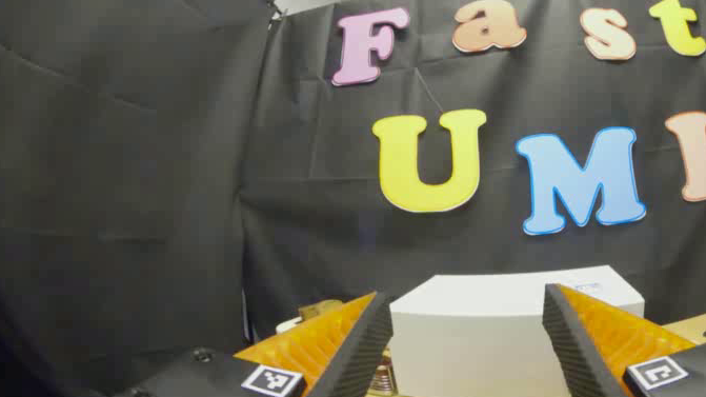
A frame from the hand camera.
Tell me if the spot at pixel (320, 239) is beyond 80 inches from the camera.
No.

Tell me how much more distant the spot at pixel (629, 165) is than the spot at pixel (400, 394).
That's about 5.3 inches.

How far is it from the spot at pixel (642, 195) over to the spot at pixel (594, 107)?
approx 13.4 inches

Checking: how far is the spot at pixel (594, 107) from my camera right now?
Maybe 30.3 inches.

